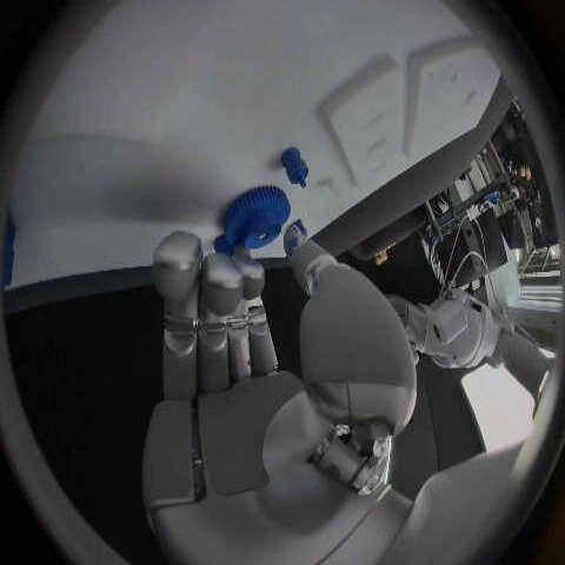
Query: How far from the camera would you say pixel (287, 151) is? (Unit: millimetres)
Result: 87
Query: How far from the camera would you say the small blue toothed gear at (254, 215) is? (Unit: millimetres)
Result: 119
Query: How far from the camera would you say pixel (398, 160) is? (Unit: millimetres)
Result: 127
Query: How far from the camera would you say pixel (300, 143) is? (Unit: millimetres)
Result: 86
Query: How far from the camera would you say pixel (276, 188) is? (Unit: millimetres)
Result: 116
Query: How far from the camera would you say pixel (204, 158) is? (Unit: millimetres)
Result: 69
